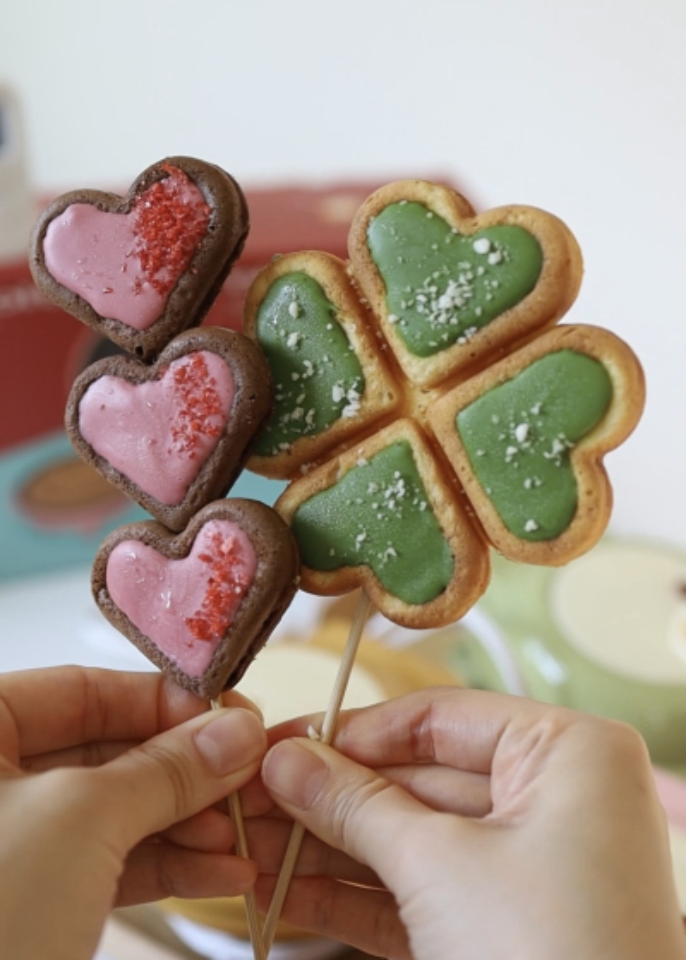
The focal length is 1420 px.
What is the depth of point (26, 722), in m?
0.352
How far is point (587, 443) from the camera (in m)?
0.313
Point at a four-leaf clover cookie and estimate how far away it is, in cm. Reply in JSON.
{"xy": [436, 400], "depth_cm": 33.1}
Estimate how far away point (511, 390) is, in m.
0.319
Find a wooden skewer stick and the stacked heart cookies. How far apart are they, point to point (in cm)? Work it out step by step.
Wooden skewer stick: pixel (324, 739), depth ≈ 35.0 cm
Stacked heart cookies: pixel (170, 415), depth ≈ 33.3 cm
Gap in the image plane ≈ 8.7 cm
Depth gap = 35.0 − 33.3 = 1.7 cm
Distance = √(gap in the image plane² + depth gap²) = √(8.7² + 1.7²) = 8.9 cm
